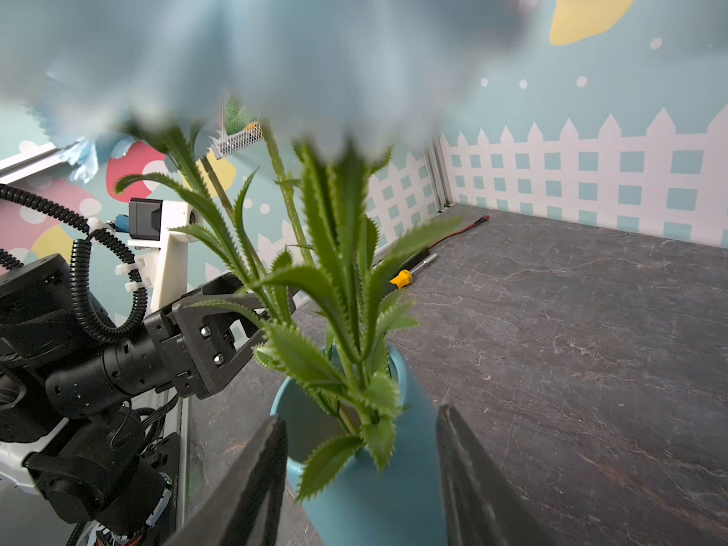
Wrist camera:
- I need to know which is nearer the camera, point (396, 516) or point (647, 468).
= point (396, 516)
- What's the depth to point (553, 174)? (Unit: cm)
= 58.1
- Range to point (207, 381)? (Unit: cm)
= 21.8
- So how far away from us is point (664, 335) in this picture? (Unit: cm)
= 33.9
- So how far away from us is point (649, 184) in this picture? (Unit: cm)
= 46.6
- Range to point (576, 90)? (Unit: cm)
= 48.5
